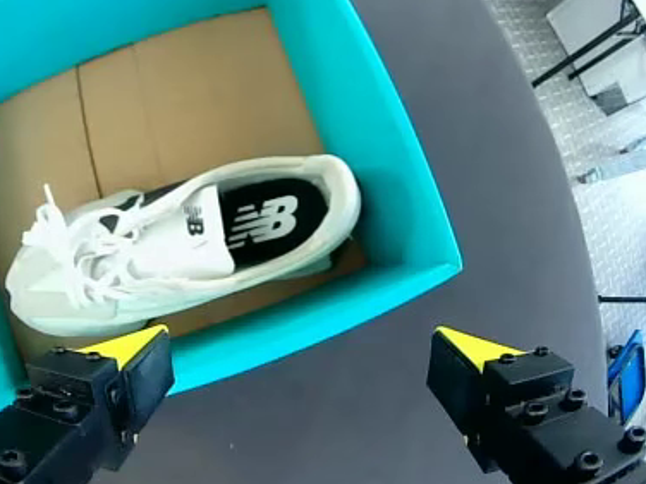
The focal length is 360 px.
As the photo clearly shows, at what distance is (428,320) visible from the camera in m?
0.341

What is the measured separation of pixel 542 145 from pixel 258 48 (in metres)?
0.367

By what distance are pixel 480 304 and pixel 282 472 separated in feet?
0.862

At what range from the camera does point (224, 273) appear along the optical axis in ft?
0.661

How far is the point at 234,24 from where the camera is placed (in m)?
0.308

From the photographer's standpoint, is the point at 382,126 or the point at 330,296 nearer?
the point at 382,126

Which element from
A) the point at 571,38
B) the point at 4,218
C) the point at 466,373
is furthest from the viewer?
the point at 571,38

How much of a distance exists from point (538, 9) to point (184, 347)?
2253mm

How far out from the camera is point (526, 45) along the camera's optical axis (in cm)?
139.7

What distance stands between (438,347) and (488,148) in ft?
1.123

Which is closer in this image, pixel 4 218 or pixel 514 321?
pixel 4 218

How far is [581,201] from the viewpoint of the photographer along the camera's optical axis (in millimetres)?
1383

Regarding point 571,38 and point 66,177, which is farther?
point 571,38

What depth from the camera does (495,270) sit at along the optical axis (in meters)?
0.362

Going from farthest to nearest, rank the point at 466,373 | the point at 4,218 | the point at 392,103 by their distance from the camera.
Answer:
the point at 4,218, the point at 392,103, the point at 466,373

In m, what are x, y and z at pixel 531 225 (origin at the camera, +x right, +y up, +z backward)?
(0.248, 0.013, -0.380)

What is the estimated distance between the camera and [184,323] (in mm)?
290

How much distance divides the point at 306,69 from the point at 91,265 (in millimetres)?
236

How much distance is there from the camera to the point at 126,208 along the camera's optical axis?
21.1 centimetres

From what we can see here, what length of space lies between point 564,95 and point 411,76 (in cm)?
164.7

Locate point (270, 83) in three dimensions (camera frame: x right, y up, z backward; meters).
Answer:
(-0.049, 0.149, -0.315)

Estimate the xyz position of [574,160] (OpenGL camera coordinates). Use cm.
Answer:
(121.9, 35.1, -140.2)

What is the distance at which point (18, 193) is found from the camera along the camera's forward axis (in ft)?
0.835
